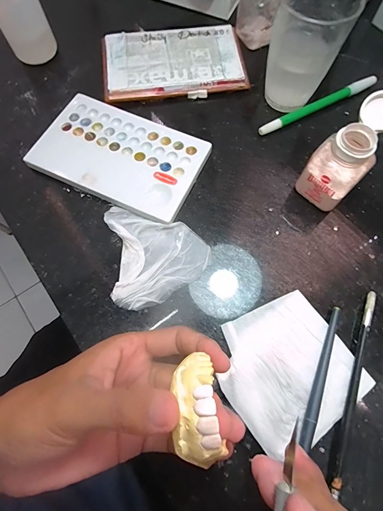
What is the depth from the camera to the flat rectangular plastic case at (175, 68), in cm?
32.3
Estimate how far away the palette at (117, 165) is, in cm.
28.3
